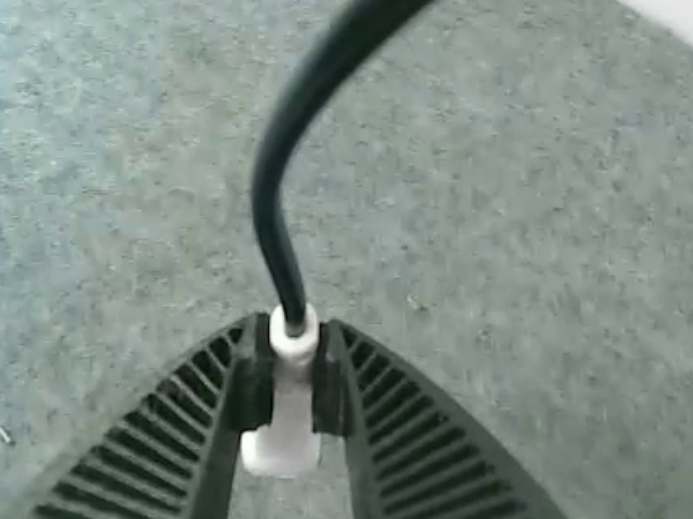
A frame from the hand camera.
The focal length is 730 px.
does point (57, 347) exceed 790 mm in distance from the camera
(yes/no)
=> no
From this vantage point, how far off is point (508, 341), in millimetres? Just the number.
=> 329
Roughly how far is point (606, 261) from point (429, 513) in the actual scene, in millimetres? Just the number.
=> 287
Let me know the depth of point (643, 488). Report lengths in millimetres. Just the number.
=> 306
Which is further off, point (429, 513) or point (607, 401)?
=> point (607, 401)
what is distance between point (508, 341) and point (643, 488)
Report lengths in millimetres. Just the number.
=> 78
